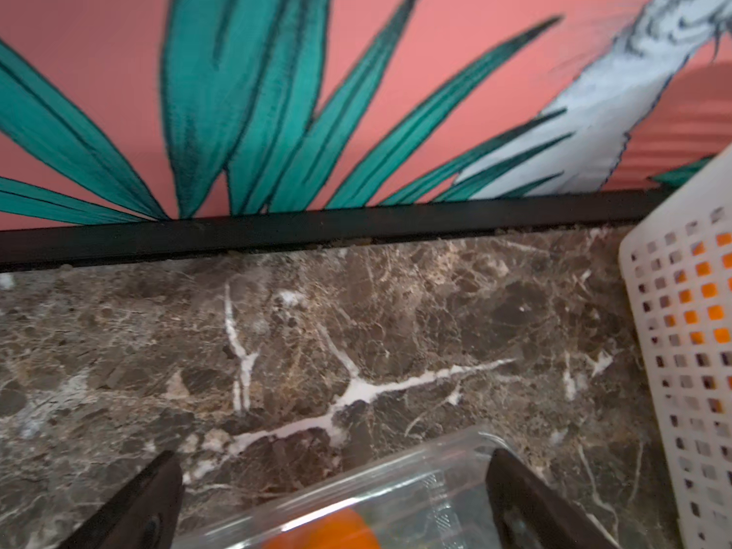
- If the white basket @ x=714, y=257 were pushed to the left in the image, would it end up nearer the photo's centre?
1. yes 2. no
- 1
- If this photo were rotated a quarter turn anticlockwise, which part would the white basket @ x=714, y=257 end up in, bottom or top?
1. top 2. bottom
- 1
